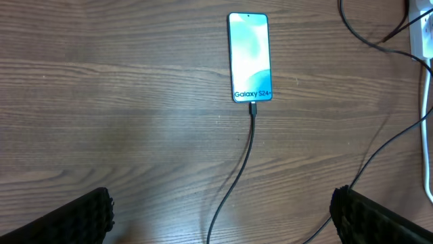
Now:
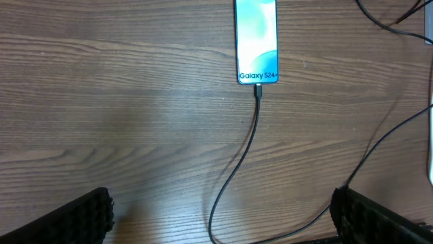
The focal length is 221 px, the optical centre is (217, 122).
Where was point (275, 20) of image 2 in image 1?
[268, 41]
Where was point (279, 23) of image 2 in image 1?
[271, 43]
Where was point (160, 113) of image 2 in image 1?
[158, 132]
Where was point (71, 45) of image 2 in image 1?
[71, 68]
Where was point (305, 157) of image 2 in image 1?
[301, 172]
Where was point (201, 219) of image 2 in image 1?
[199, 237]
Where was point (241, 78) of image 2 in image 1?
[236, 97]
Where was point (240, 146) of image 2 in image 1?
[237, 162]
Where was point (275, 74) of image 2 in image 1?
[269, 92]
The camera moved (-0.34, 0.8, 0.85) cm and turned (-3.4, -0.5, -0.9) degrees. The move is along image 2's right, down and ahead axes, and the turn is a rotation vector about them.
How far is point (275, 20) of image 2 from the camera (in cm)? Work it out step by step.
Same point in image 1: (268, 41)
Lens distortion: small
With the camera's turn undone = (268, 41) rotated by (3.4, 0.5, 0.9) degrees = (273, 26)
Parallax in y = 26 - 20 = 6 px, too small to triangulate
Estimated depth ~ 38.2 cm
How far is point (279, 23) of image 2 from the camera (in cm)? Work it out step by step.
Same point in image 1: (271, 43)
Lens distortion: small
With the camera's turn undone = (271, 43) rotated by (3.4, 0.5, 0.9) degrees = (276, 29)
Parallax in y = 29 - 23 = 6 px, too small to triangulate
Estimated depth ~ 39.3 cm
